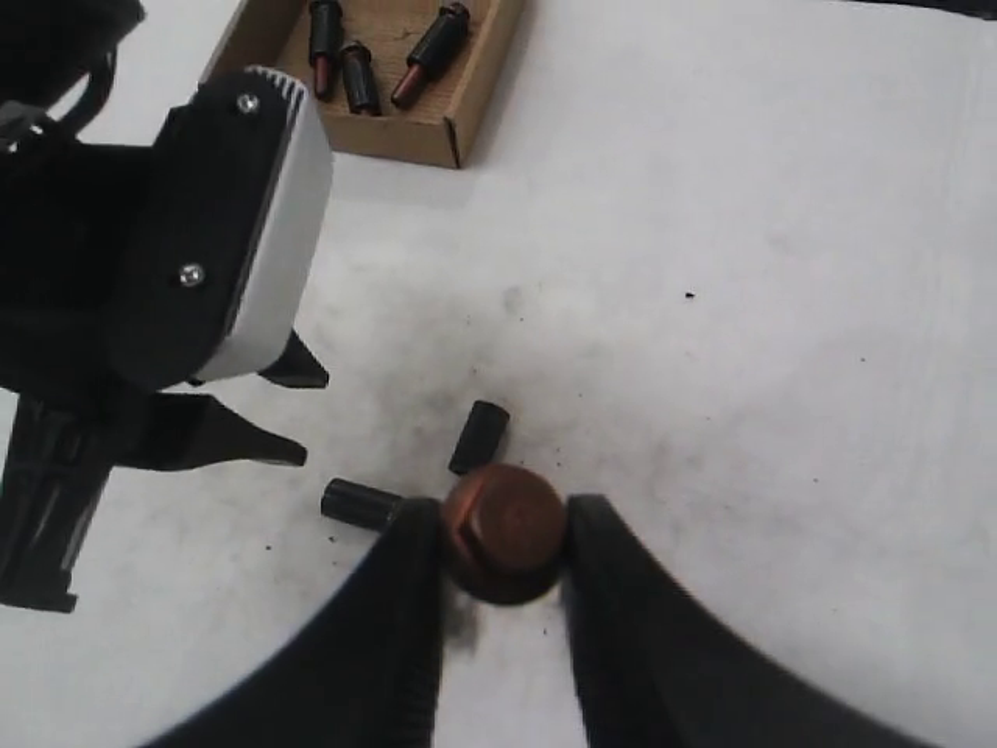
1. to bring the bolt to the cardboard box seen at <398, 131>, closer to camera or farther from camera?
Farther.
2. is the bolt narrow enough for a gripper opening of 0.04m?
Yes.
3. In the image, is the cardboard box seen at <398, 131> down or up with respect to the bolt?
Up.
